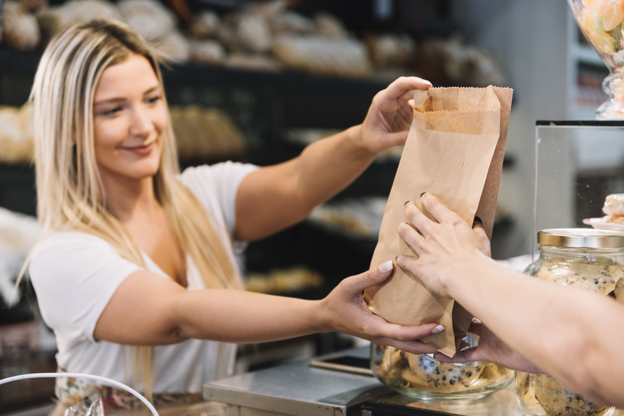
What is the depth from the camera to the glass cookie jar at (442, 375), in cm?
188.1
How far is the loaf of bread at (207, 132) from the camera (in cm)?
430.6
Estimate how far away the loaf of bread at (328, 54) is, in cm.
492.8
